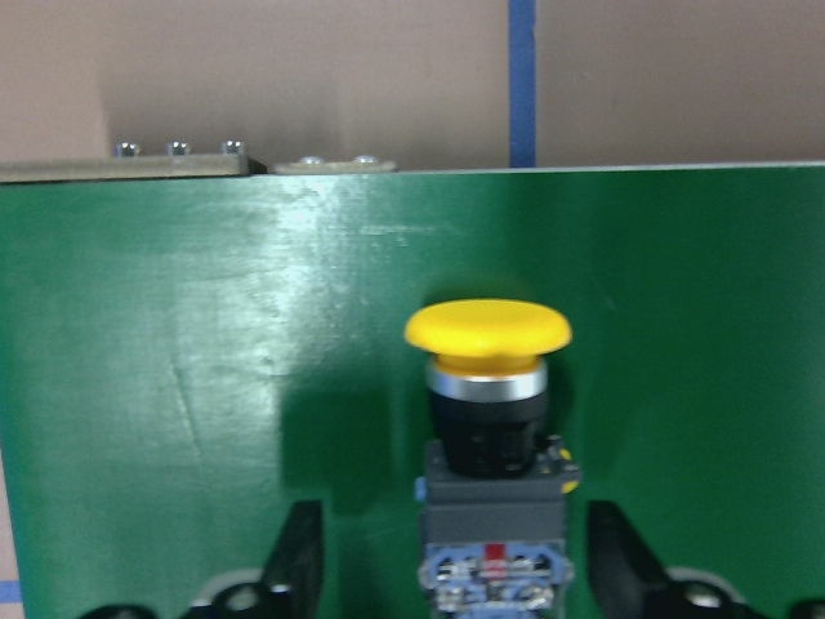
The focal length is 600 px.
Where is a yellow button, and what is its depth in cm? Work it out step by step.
Pixel: (499, 335)
Edges: (405, 336), (571, 336)
Size in the image = 571 − 405 = 166 px
Physical size ≈ 4.4 cm
Distance = focal length × physical size ÷ size in the image = 600 × 4.4 ÷ 166 = 15.9 cm
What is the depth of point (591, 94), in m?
0.225
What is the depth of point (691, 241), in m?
0.165
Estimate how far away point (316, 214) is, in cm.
16.2
